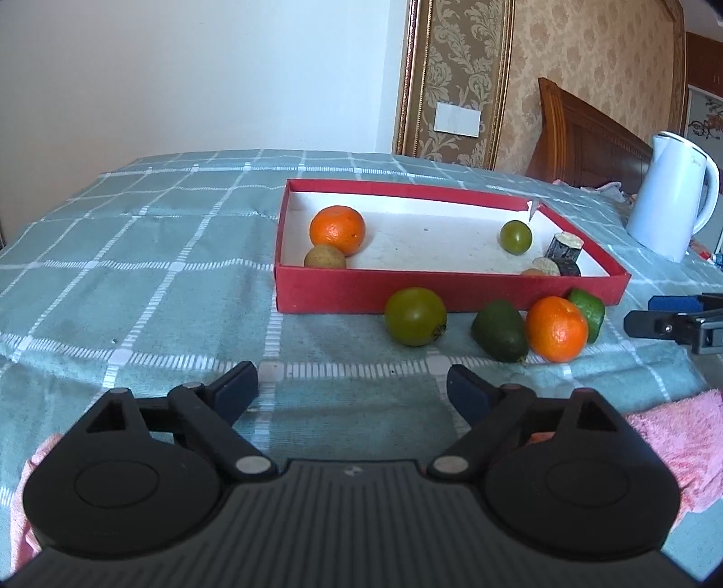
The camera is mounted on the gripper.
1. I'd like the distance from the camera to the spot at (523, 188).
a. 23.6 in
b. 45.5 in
a. 23.6 in
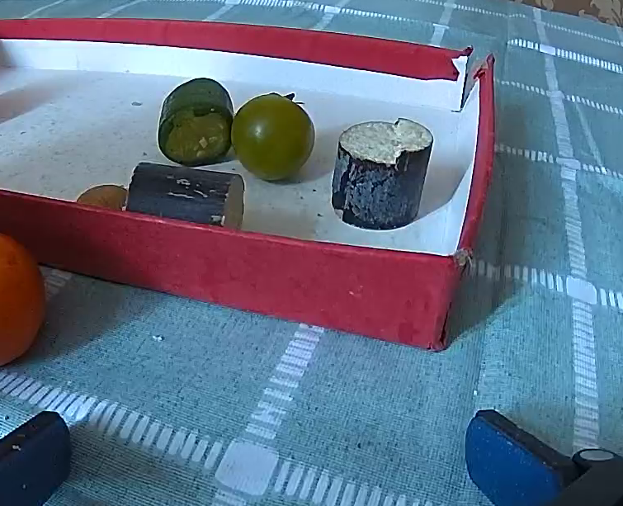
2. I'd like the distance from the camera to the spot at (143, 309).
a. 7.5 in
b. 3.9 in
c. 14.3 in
a. 7.5 in
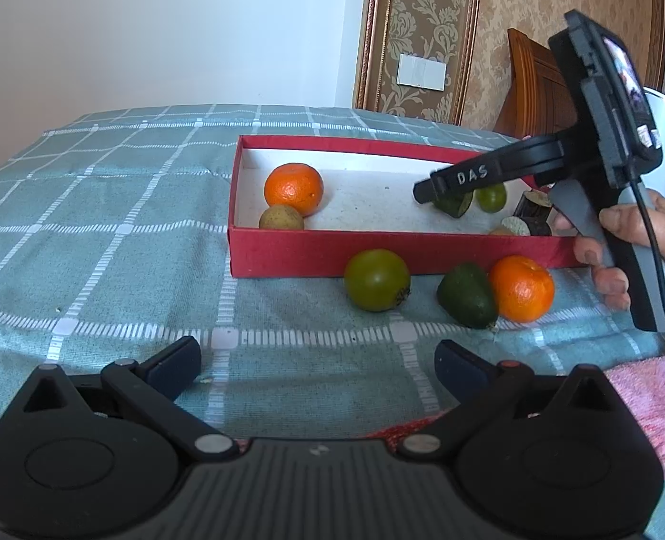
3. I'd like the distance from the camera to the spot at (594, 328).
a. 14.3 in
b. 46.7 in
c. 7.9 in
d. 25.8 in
c. 7.9 in
